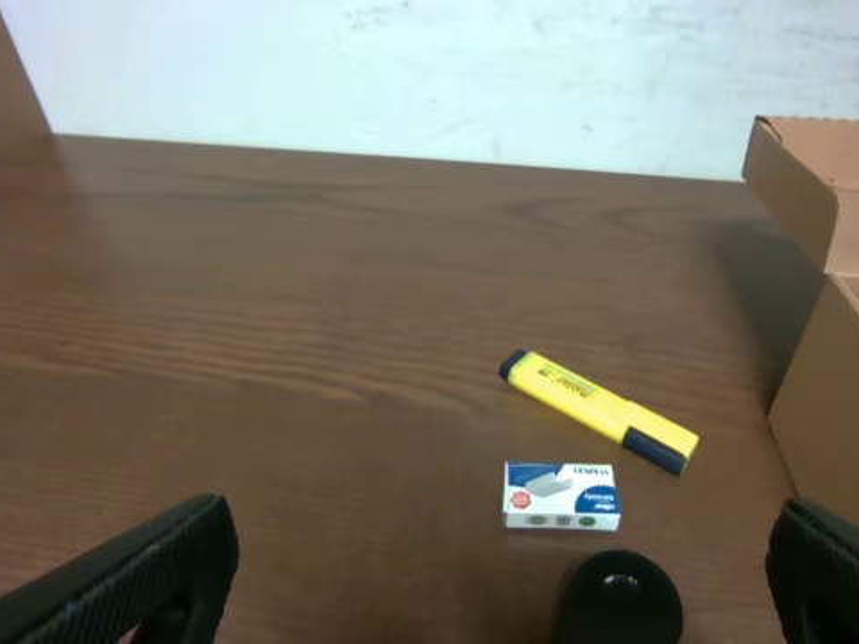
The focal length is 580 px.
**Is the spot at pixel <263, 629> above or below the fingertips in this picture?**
below

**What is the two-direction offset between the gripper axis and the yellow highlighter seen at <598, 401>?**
right 5.5 cm and down 10.7 cm

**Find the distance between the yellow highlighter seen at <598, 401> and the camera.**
~31.9 cm

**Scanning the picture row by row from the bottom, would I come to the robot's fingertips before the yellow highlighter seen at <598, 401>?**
yes

